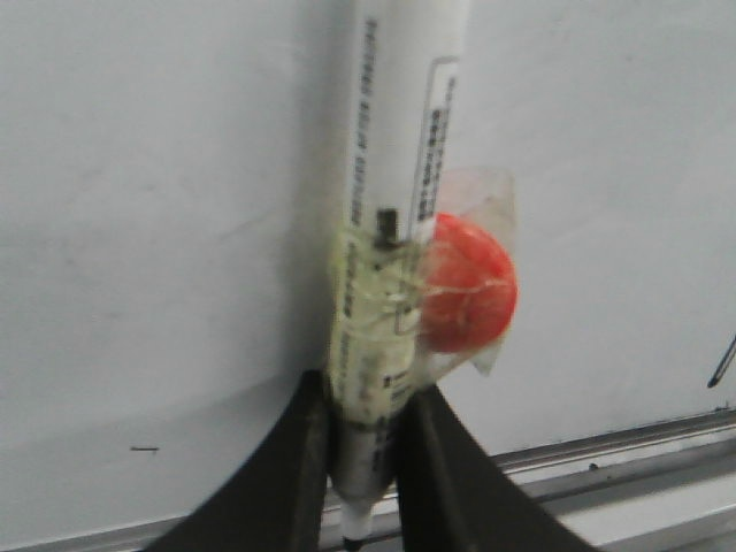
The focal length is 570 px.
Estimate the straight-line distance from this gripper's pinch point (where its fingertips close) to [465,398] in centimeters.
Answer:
3.8

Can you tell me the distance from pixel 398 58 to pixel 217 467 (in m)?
0.104

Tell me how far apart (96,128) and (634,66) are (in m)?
0.095

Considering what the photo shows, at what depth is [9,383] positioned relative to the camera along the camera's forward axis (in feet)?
0.346

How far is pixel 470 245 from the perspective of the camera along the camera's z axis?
100mm

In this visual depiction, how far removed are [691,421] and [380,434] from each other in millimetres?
132

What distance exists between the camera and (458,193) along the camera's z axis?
0.356ft

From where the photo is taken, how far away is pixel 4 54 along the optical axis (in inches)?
3.08

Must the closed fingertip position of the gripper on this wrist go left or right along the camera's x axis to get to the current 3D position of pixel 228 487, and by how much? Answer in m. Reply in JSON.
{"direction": "left", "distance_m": 0.018}

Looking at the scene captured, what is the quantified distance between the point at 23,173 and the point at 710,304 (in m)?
0.160

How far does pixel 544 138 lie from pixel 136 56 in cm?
7.3

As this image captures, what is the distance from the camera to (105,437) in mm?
119

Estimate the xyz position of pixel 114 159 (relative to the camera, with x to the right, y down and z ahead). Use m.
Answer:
(-0.040, -0.015, 0.089)

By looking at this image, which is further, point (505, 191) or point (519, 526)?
point (505, 191)

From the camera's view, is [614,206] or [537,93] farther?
[614,206]

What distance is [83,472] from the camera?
0.122m

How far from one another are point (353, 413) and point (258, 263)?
3.3 cm

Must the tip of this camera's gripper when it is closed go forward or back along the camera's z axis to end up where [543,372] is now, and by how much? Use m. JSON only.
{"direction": "forward", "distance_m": 0.032}

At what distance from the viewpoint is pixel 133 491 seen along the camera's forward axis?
13.0 centimetres

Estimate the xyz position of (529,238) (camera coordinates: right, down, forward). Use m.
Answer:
(0.035, -0.003, 0.123)

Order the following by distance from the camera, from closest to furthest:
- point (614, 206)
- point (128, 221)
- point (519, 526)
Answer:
point (519, 526) → point (128, 221) → point (614, 206)

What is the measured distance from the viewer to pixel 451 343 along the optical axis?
10.5 centimetres

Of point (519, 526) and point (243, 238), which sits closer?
point (519, 526)

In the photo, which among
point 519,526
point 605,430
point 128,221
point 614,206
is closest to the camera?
point 519,526

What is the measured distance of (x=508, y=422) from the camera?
0.156 m

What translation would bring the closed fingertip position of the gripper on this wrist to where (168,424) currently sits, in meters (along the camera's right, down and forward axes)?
(-0.042, 0.004, 0.006)

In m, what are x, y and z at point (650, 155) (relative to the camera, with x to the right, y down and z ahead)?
(0.059, -0.020, 0.120)
